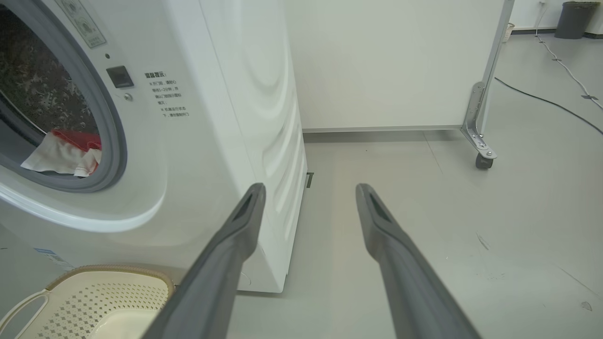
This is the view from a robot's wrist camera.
[request] Let me know the depth of the spot at pixel <475, 239>. Use centimetres.
[reply] 53.4
[request] Tell me the distance from the viewpoint to the spot at pixel <272, 80>. Use centimetres.
[reply] 43.8
[request] If I drew a straight line from the spot at pixel <508, 319> to the spot at pixel <275, 173>, how long would it be, in centimetres?
[reply] 50.7
[request] Please tell me the depth of the spot at pixel <275, 173> as seen from the camera. Use centimetres.
[reply] 44.2
[request] What is the distance between the spot at pixel <272, 80> and the spot at pixel <107, 73>, measured point to point, in centimetres?
[reply] 26.7
[request] Camera-to-spot at pixel <107, 73> range, in centimetres?
[reply] 23.2
